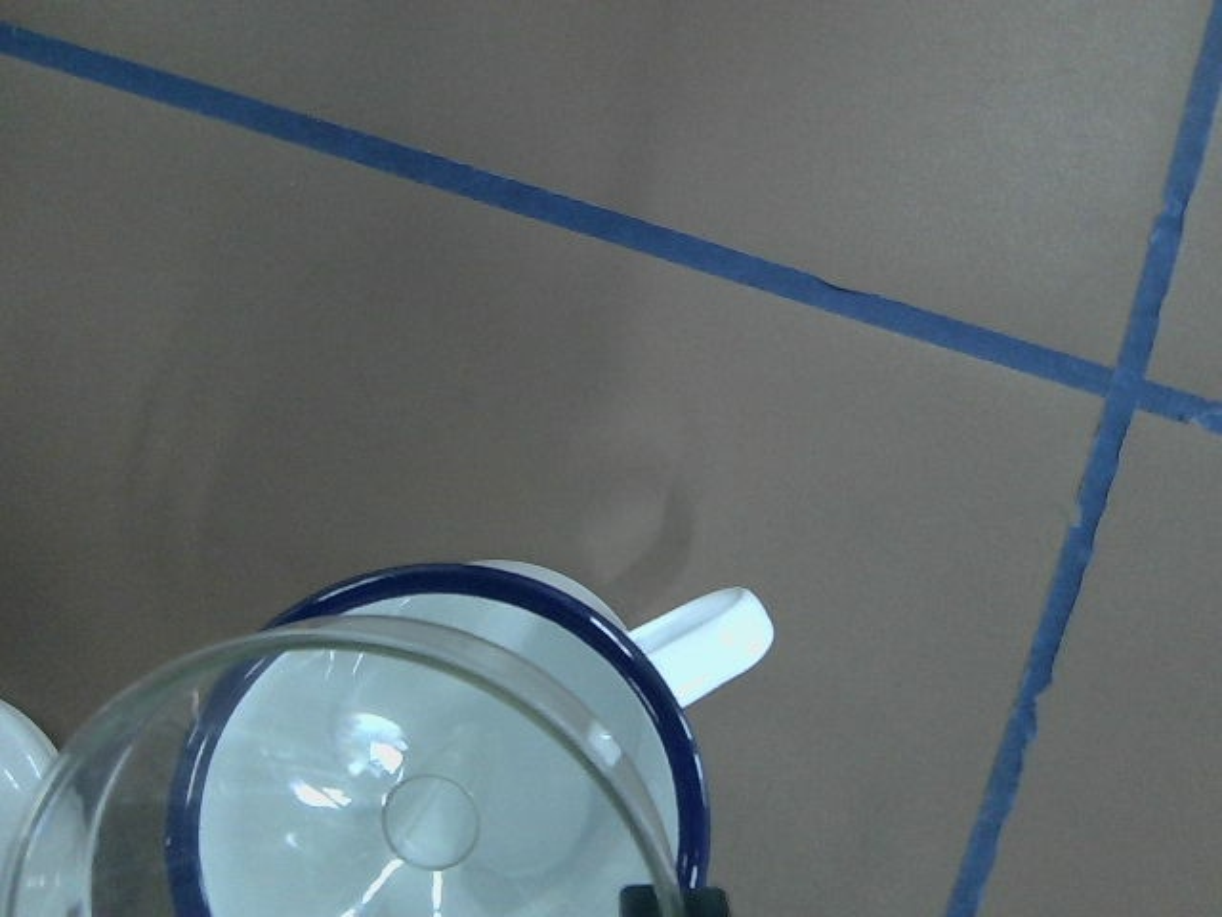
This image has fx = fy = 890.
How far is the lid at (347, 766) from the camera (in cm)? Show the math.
Physical span ~ 12.6 cm
Edge pixels: (56, 766), (631, 766)
Span in the image = 631 - 56 = 575 px
Depth = focal length * physical span / span in the image = 890 * 12.6 / 575 = 19.5 cm
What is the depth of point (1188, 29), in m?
0.280
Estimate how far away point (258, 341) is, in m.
0.280
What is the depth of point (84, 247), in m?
0.280
